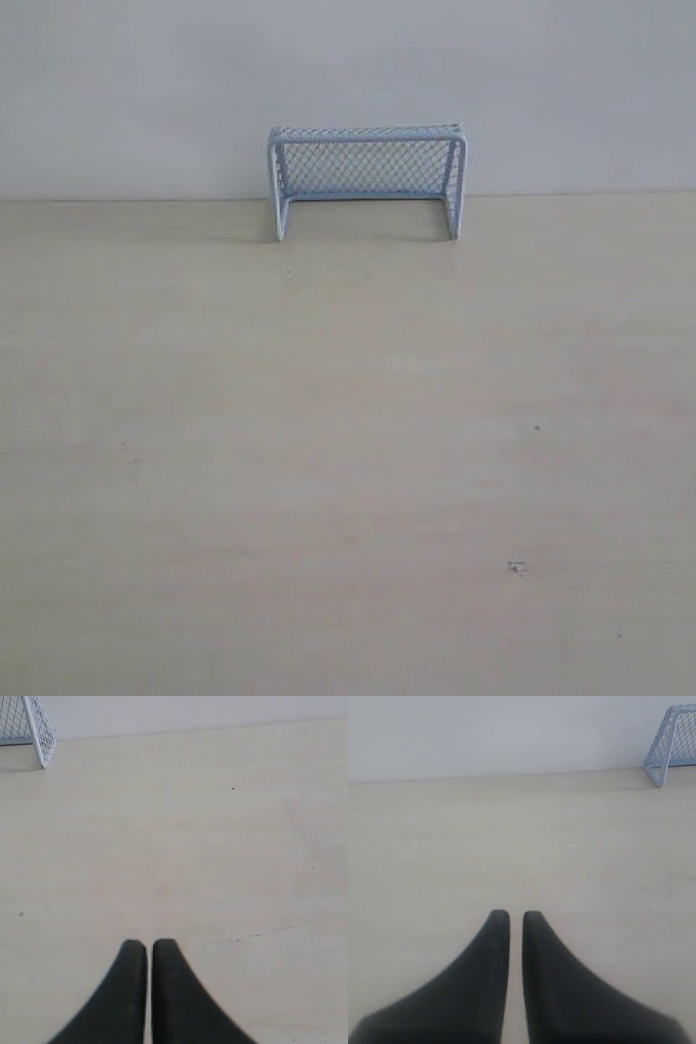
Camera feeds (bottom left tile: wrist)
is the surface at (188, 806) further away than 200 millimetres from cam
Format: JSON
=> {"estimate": true}
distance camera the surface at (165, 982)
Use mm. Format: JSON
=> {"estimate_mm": 94}
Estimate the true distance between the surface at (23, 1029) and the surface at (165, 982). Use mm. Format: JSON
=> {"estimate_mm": 244}
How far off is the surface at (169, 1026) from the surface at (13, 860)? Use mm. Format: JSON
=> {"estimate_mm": 397}
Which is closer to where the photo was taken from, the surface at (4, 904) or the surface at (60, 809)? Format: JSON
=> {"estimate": "surface at (4, 904)"}
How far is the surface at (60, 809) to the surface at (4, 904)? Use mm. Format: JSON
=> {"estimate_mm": 152}
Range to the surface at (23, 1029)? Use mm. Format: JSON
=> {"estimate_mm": 303}
